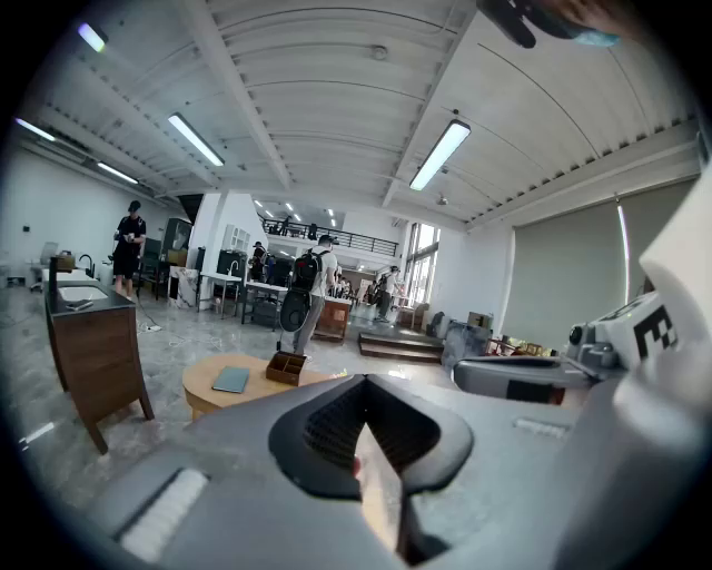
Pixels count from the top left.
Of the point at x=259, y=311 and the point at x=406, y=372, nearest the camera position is the point at x=406, y=372.
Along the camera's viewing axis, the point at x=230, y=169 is 2.3 m out.
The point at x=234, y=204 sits 3.3 m from the camera.
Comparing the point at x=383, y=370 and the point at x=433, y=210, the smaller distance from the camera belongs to the point at x=383, y=370.
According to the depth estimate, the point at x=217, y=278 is 2.6 m from the camera.
